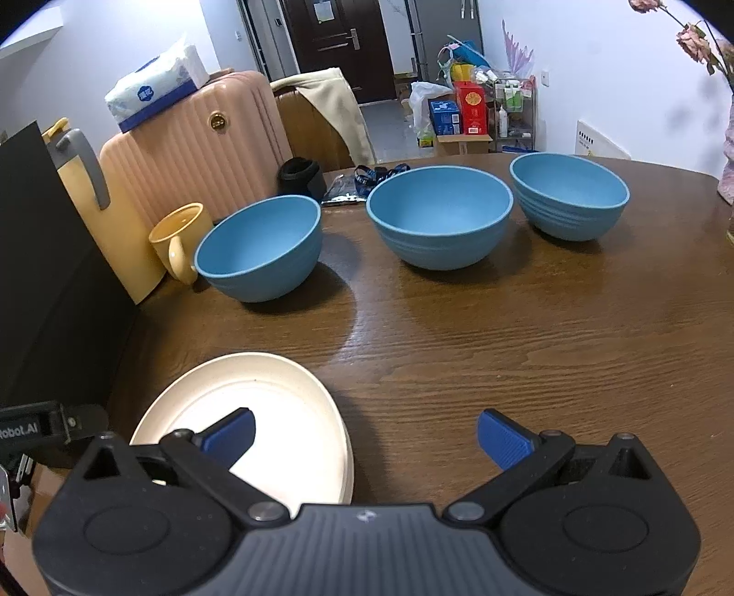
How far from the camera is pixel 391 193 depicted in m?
0.377

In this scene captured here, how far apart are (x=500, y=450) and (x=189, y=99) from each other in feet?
1.801

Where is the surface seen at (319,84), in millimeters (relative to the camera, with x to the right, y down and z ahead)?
(-107, -534, 586)

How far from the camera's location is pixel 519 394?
25.5 cm

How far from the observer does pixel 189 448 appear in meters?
0.077

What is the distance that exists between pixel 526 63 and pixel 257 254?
2.089m

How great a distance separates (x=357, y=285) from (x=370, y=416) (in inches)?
6.21

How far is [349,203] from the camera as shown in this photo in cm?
49.5

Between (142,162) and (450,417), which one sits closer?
(450,417)

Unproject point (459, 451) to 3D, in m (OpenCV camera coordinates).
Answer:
(0.067, 0.089, 0.237)

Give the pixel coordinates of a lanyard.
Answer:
(381,174)

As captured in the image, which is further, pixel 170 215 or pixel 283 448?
pixel 170 215

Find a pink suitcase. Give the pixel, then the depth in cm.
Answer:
(197, 151), 42.6 cm

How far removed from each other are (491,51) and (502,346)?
2821 mm

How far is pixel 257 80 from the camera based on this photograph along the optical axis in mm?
411

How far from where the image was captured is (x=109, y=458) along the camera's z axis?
69 millimetres

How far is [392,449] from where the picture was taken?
0.249 metres

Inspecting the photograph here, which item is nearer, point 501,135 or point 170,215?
point 170,215

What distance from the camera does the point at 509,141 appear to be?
175.2cm
